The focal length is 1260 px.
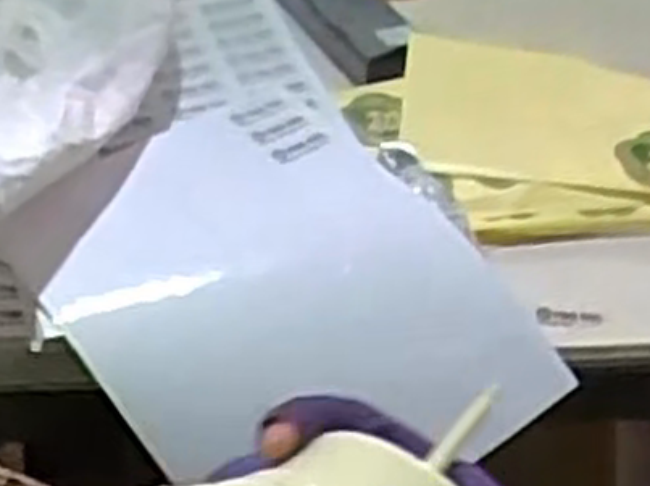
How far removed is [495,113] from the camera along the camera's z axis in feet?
2.495

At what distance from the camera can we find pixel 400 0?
0.860 metres

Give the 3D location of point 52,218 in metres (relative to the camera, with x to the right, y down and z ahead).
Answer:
(-0.142, -0.013, 0.665)

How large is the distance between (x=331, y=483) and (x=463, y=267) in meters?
0.314

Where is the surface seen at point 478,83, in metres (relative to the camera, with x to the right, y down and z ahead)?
(0.095, -0.099, 0.775)

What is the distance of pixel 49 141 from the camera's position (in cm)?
61.5

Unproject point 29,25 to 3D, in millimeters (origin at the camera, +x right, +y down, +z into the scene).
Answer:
(-169, -125, 731)

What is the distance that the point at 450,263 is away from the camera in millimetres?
691

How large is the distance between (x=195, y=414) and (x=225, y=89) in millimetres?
210

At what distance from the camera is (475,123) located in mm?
746

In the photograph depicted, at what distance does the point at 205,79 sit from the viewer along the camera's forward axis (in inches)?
29.72

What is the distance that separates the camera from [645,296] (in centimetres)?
68.5

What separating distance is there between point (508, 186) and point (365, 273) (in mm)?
104

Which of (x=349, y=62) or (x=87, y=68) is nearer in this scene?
(x=87, y=68)

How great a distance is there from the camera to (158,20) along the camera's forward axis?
2.383ft

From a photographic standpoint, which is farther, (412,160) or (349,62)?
(349,62)

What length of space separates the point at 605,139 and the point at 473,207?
0.106 meters

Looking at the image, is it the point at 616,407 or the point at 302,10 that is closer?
the point at 616,407

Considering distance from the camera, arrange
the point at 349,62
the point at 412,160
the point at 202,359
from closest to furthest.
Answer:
the point at 202,359 < the point at 412,160 < the point at 349,62

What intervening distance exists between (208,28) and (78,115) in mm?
176

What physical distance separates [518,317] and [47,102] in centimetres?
27.0

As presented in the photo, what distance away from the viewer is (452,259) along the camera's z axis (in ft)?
2.270

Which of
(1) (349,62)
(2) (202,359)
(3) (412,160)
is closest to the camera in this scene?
(2) (202,359)
